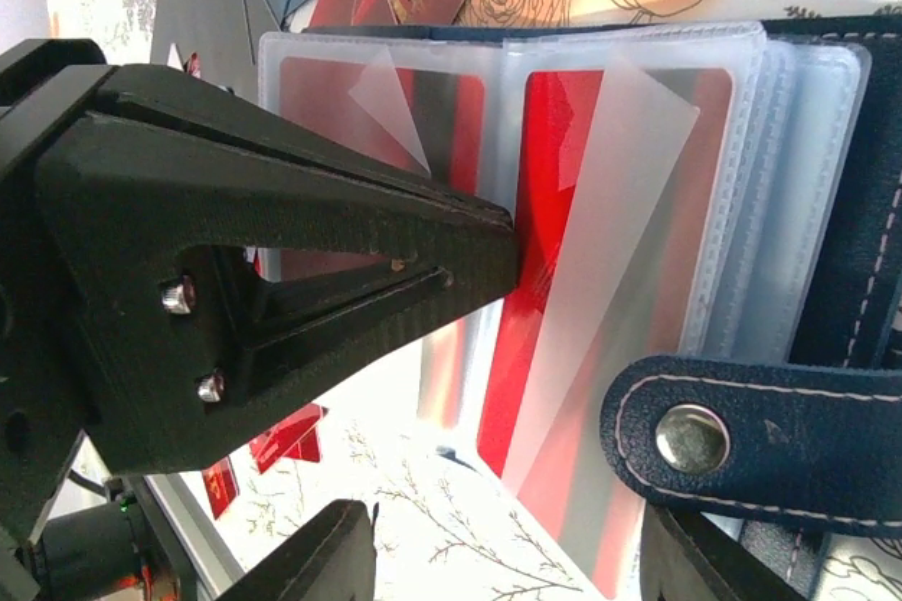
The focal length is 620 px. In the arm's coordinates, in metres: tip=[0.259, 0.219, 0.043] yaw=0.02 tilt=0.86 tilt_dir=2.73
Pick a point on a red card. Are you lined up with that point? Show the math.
Red card: pixel (222, 486)
Spot straight below the gripper: (611, 488)
Gap right in the image: about -0.269 m
Gap up in the image: about -0.085 m
Image right, in the arm's axes = (cos(yaw), sin(yaw)) = (cos(0.02), sin(0.02)) = (1.000, 0.020)
Image up, in the arm's axes = (-sin(yaw), cos(yaw)) = (-0.020, 1.000)
Move = gap right * image right + gap up * image up = -0.269 * (1.000, 0.020) + (-0.085) * (-0.020, 1.000) = (-0.267, -0.090) m
New position = tip + move = (0.259, 0.219) + (-0.267, -0.090) = (-0.008, 0.129) m
Distance to move = sqrt((-0.267)^2 + (-0.090)^2) = 0.282 m
Lined up (within 0.02 m)? 0.282 >= 0.02, so no
